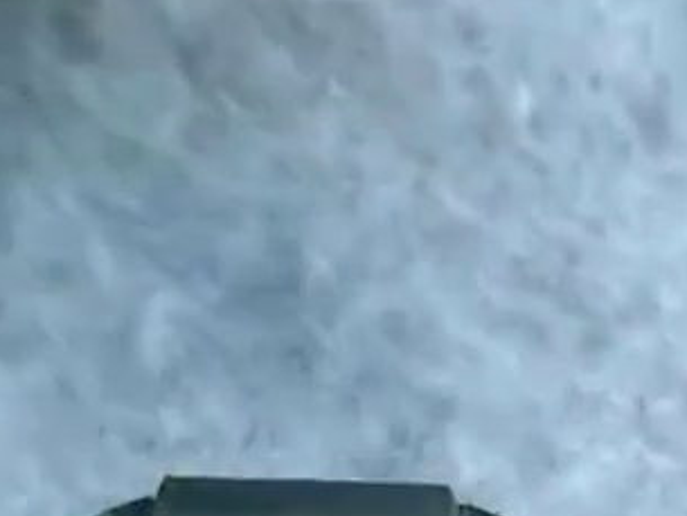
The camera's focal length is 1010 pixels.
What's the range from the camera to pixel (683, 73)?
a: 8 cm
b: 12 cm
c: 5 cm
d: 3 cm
b
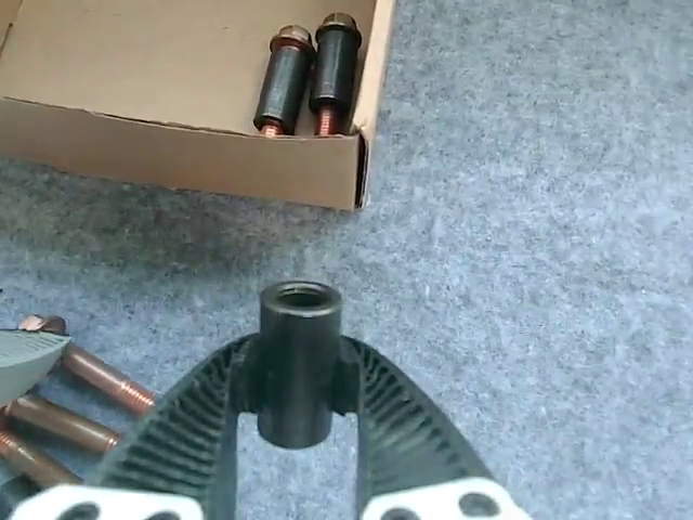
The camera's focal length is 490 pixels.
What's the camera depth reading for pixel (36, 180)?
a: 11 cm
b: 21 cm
b
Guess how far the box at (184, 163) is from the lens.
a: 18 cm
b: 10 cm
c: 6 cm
a
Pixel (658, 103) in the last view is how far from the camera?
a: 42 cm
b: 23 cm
b
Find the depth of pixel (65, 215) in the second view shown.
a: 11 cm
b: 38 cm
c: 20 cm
c
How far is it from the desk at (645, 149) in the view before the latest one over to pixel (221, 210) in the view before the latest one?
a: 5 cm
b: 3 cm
a
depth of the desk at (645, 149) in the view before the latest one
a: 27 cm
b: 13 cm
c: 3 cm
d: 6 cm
b
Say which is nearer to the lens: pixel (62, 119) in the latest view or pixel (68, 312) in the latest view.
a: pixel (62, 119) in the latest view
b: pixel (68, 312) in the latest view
a
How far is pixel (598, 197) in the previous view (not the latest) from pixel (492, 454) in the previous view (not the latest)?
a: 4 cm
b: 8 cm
a
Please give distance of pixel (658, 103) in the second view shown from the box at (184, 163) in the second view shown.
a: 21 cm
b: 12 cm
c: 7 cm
a
